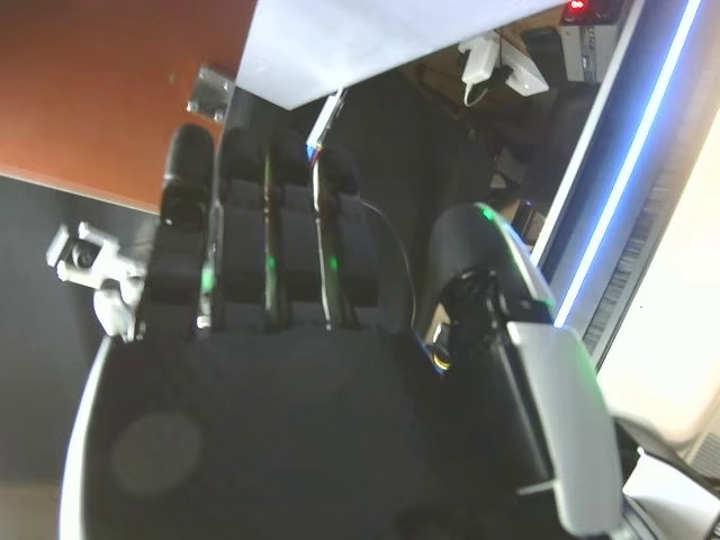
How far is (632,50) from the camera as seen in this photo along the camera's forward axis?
44.0cm

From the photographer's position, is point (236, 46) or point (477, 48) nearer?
point (236, 46)

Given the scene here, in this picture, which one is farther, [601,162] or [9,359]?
[9,359]

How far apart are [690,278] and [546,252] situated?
168mm

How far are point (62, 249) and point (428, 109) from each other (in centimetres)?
101.2

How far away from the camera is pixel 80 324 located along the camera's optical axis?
0.760 metres

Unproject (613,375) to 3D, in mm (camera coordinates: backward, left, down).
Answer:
(-417, -300, 102)

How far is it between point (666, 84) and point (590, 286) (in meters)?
0.255

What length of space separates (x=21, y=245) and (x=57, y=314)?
0.155 metres

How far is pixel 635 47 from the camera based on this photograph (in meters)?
0.438

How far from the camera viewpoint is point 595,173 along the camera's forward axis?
459 mm

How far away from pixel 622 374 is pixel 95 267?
2.018 ft

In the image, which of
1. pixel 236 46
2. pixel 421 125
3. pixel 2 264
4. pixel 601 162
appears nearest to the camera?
pixel 236 46

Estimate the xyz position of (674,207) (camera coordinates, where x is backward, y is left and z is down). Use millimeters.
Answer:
(-389, -354, -93)

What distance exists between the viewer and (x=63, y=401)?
777 mm

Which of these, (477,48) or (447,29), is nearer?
(447,29)

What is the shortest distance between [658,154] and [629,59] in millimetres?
148

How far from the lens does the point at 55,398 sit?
76.7cm

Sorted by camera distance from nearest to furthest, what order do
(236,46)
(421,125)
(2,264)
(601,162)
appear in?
1. (236,46)
2. (601,162)
3. (2,264)
4. (421,125)

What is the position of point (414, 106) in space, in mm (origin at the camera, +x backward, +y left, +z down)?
(-1039, -152, -537)

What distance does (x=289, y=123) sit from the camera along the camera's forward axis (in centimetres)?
78.7

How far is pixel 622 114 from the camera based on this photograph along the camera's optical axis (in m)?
0.441

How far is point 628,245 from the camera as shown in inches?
16.47
